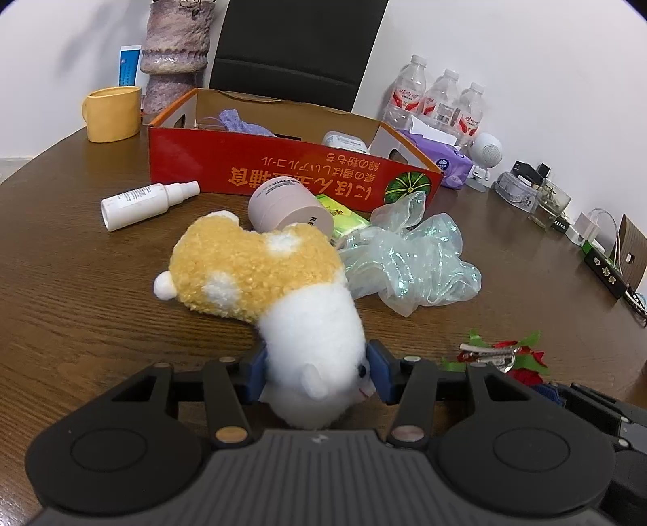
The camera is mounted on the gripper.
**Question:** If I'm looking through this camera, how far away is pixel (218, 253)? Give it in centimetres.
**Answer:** 14.9 cm.

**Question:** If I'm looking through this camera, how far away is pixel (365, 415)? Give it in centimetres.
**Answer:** 16.3 cm.

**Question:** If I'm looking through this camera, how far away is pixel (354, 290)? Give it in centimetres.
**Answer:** 20.3 cm.

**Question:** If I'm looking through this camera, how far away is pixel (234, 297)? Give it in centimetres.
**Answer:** 14.9 cm.

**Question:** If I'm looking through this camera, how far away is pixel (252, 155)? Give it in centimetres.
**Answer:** 27.6 cm.

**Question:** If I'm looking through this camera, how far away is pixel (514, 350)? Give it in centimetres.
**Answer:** 15.7 cm.

